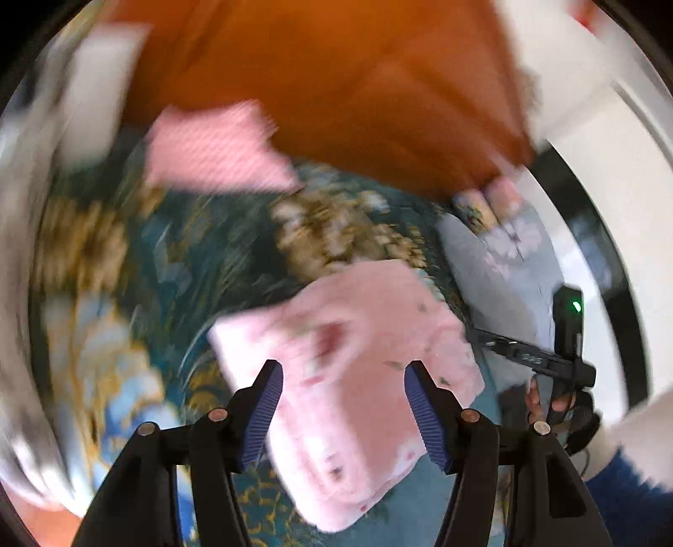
viewer distance to the surface at x=351, y=160 (inches)	19.5
the surface at x=544, y=263 depth estimate (inches)	30.5
the surface at x=430, y=492 depth (inches)	10.0
depth at the surface at x=494, y=203 (inches)	36.1
extra camera distance the surface at x=400, y=79 compared to the surface at x=171, y=360 (inches)	6.8
the surface at x=207, y=209 distance to camera (inches)	9.2
